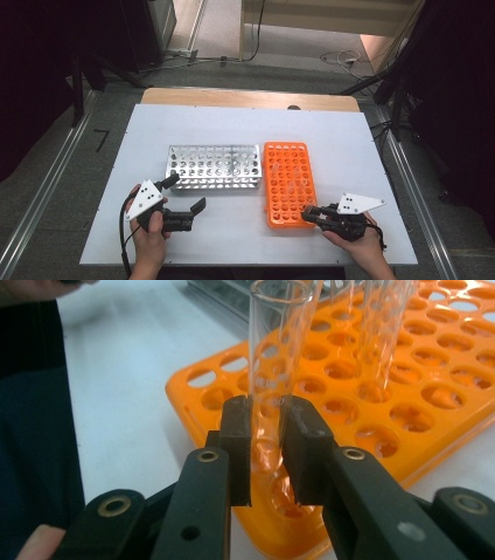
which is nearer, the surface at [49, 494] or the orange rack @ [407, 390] orange rack @ [407, 390]
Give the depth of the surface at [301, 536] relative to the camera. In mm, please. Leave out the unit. 88
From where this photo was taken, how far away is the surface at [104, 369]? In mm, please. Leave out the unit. 258
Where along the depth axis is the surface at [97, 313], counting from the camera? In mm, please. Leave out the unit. 345
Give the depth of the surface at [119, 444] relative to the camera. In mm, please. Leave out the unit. 190
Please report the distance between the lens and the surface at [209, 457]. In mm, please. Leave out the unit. 76
